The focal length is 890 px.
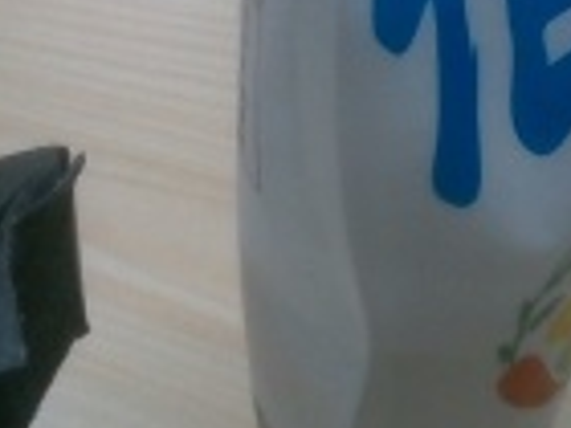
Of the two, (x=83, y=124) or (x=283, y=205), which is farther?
(x=83, y=124)

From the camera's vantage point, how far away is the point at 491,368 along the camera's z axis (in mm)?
107

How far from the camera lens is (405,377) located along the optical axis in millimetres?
105

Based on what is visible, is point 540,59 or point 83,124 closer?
point 540,59

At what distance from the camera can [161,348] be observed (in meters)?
0.198

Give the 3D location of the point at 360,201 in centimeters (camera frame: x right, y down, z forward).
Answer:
(0.8, -0.1, 9.1)

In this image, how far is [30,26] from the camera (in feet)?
0.989

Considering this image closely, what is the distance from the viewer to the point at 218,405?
0.186 meters

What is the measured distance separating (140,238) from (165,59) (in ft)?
0.269

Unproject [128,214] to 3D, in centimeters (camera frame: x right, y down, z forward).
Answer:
(-4.0, 0.0, 23.0)

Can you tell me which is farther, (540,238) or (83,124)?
(83,124)

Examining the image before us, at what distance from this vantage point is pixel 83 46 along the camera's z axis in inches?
11.46

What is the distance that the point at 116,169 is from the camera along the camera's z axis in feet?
0.800

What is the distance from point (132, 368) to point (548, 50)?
13.5 cm

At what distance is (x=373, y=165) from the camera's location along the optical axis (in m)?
0.089

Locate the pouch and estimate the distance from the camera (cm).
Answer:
(487,112), 8.5 cm

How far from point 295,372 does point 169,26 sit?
206 millimetres
